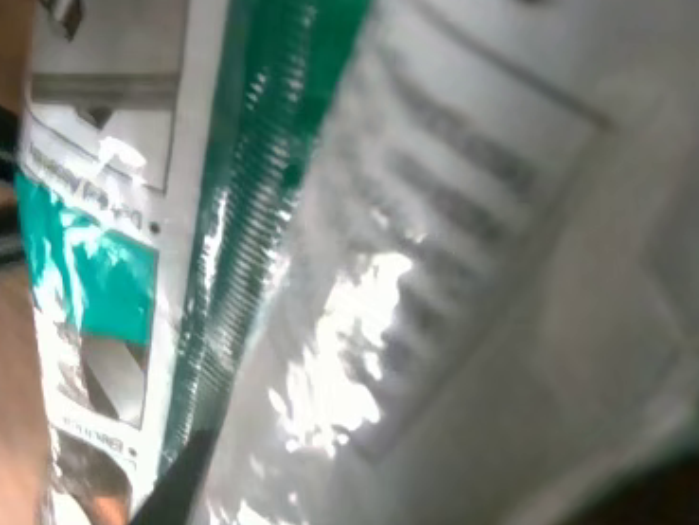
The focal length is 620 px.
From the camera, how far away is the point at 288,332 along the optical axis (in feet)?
0.247

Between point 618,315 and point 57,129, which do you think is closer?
point 618,315

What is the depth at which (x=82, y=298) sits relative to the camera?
10.7cm

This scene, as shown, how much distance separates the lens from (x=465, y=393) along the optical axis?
0.071 meters

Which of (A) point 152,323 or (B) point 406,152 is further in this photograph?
(A) point 152,323

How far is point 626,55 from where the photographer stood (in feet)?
0.202

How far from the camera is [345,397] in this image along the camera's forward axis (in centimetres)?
7.2

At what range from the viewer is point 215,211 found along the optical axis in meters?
0.094

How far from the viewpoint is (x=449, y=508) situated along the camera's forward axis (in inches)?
2.86

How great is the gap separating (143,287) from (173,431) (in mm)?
27

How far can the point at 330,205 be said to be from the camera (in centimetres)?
7.6

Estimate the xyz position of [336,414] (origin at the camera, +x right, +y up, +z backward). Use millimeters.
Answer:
(-2, -17, -71)

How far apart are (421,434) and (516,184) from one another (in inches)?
1.15

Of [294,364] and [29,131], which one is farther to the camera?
[29,131]

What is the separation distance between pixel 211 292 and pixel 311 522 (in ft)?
0.131

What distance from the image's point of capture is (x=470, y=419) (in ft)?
0.236

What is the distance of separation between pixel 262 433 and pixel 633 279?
0.044m

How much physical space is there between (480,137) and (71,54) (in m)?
0.071

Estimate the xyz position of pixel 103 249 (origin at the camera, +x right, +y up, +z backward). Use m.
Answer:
(-0.042, 0.002, -0.101)

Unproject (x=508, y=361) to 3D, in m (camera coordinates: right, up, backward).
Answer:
(0.017, -0.011, -0.071)

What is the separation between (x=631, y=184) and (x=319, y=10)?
0.043 metres
